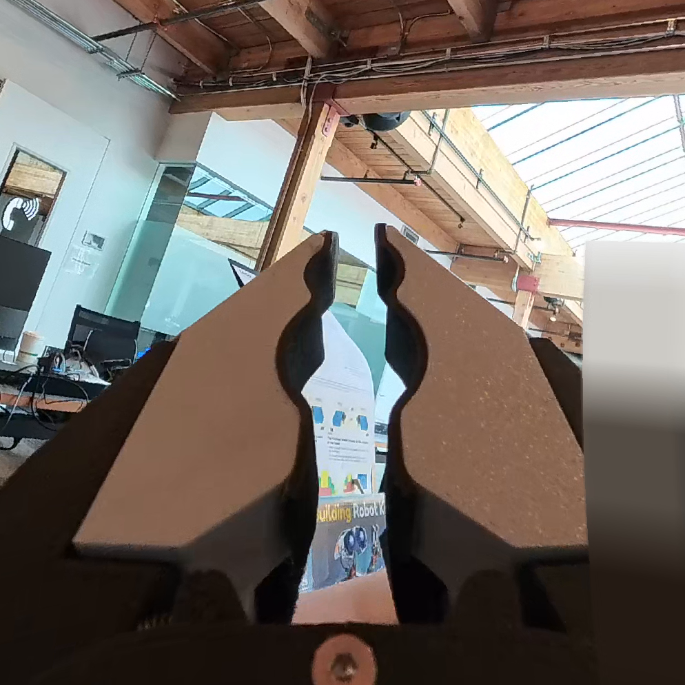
**Question:** Which is nearer in depth, the surface at [351, 574] or the surface at [334, 468]?
**Answer:** surface at [351, 574]

**Question:** Which one is more distant from the lens: the surface at [189, 25] or the surface at [31, 427]?
**Answer:** surface at [189, 25]

**Question:** how far away is the surface at [287, 391] from the camera in this shot
Report lengths in feet. Leave out the unit.
**Answer:** 0.3

**Question:** Give me the range from the camera to the surface at [155, 61]. Report lengths in feet. Leave out the unit.
**Answer:** 15.7

**Question:** What is the distance between the camera and the surface at [55, 241], in feet? Leave out the unit.
**Answer:** 15.1

**Question:** Measure how far the surface at [155, 61] and the surface at [31, 427] are from each other. Report lengths in feet. Leave out the unit.
**Answer:** 13.8

**Question:** What's the straight distance from the surface at [189, 25] over to the surface at [334, 468], in feet? Leave out the unit.
**Answer:** 15.0

